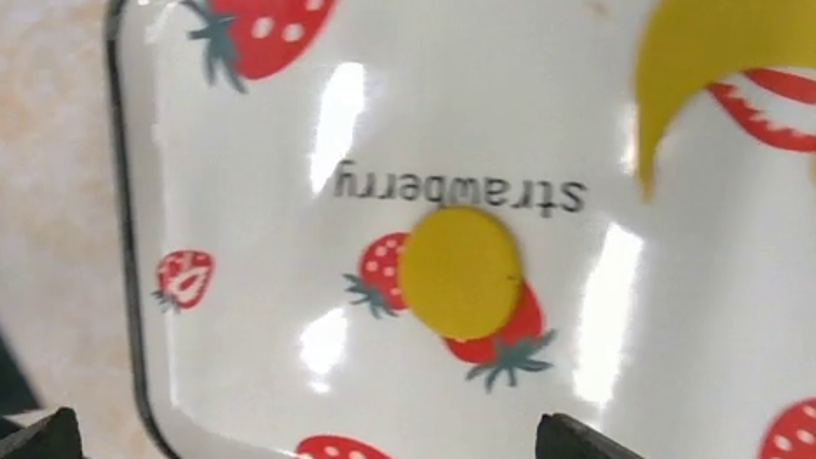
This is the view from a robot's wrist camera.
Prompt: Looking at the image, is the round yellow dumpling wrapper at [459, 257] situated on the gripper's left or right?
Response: Right

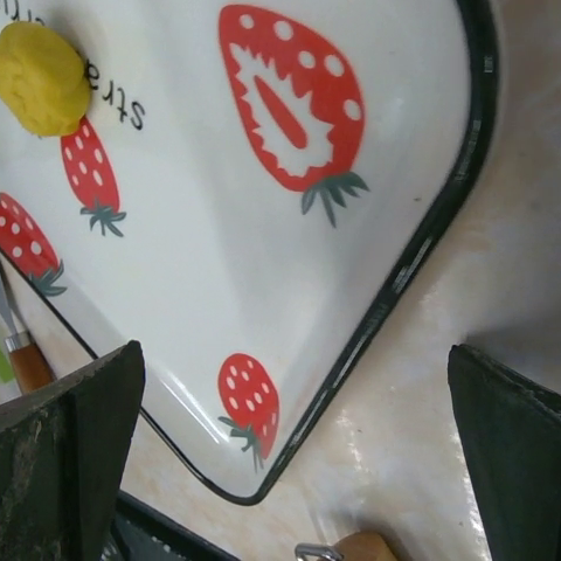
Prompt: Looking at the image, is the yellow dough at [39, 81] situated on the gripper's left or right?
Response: Left

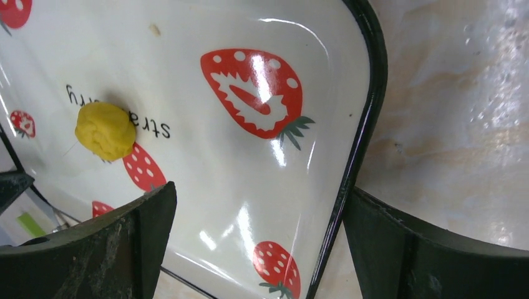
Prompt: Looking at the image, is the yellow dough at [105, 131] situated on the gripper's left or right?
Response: Left

